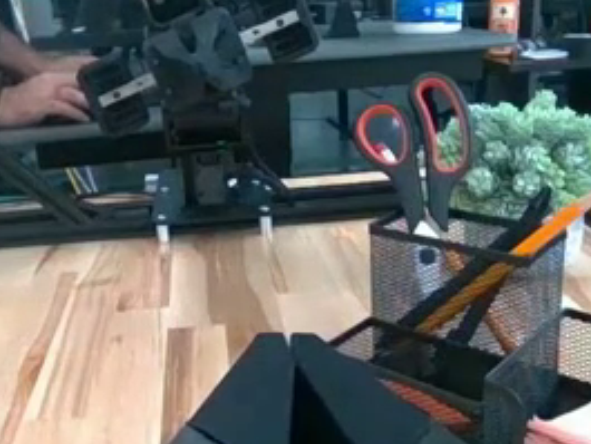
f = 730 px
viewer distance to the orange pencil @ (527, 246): 0.383 m.
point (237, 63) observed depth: 0.546 m.
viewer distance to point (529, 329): 0.414 m.
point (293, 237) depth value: 0.722 m.
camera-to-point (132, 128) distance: 0.581 m.
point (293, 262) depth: 0.664 m.
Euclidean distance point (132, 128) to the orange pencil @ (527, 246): 0.332 m.
